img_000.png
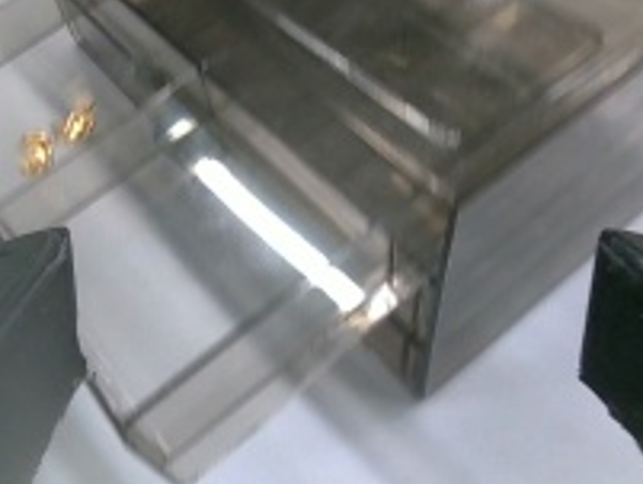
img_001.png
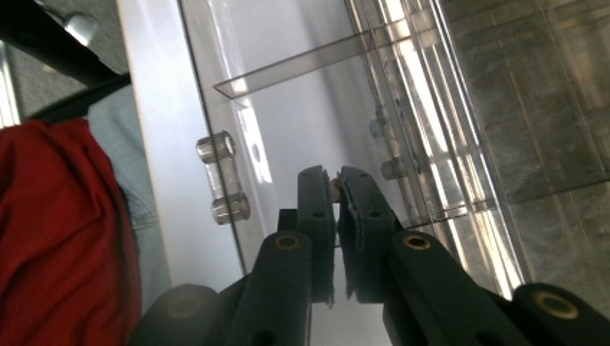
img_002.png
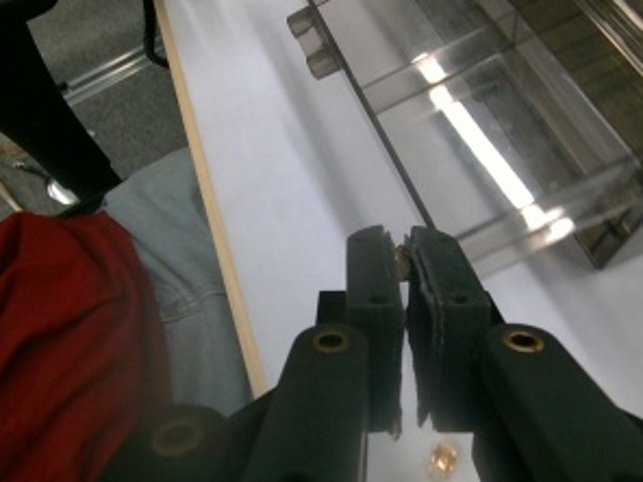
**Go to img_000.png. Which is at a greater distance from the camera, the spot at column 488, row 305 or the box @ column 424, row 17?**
It would be the spot at column 488, row 305.

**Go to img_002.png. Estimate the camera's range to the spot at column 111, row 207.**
Approximately 43.2 cm.

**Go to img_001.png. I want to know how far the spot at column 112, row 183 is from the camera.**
That's 32.8 cm.

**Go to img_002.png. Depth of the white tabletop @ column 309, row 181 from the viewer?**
The depth is 26.6 cm.

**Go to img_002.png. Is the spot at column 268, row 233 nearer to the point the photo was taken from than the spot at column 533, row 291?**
no

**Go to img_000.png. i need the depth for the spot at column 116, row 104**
I'd say 30.0 cm.

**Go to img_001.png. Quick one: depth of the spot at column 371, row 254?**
7.7 cm from the camera.

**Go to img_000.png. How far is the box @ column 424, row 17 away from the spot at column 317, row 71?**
It comes to 2.8 cm.

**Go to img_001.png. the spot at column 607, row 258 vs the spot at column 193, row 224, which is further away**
The spot at column 193, row 224 is deeper.

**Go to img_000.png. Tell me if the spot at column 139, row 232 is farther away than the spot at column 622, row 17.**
yes

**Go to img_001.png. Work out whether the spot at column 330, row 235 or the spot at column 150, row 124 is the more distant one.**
The spot at column 150, row 124, it's more distant.

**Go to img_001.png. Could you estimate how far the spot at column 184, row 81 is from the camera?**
Roughly 21.8 cm.

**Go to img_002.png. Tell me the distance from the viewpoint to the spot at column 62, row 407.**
About 31.2 cm from the camera.

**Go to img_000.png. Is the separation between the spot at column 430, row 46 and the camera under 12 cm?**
no

